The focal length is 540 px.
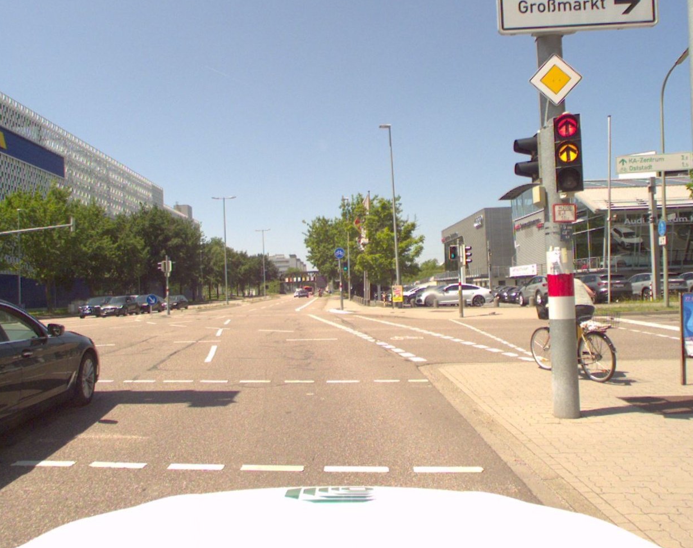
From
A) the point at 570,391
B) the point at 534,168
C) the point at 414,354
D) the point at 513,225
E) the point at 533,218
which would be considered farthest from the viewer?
the point at 513,225

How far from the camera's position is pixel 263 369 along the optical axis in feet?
31.3

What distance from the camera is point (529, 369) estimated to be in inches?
361

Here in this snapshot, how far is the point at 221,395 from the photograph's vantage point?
7.29m

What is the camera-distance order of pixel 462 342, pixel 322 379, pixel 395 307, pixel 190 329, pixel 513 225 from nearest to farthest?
pixel 322 379 → pixel 462 342 → pixel 190 329 → pixel 395 307 → pixel 513 225

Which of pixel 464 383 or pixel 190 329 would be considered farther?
pixel 190 329

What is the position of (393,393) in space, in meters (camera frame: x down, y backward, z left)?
(1.62, -7.48, -0.63)

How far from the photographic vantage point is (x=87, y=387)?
6.82 m

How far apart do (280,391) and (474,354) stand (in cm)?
503

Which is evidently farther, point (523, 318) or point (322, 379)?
point (523, 318)

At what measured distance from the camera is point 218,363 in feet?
34.1

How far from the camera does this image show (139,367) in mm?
10014

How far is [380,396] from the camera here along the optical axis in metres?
7.21

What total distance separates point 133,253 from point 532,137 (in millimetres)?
66201

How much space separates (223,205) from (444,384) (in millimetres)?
45634

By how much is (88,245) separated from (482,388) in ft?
175

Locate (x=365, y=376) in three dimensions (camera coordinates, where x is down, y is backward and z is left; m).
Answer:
(1.65, -8.87, -0.30)

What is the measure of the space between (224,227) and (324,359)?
42.0 metres

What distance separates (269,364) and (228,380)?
170 cm

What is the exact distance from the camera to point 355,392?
7.56 meters

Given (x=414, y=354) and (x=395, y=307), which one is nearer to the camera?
(x=414, y=354)

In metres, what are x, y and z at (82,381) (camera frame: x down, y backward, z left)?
(1.36, -6.78, 3.37)

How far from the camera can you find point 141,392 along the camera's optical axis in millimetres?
7638
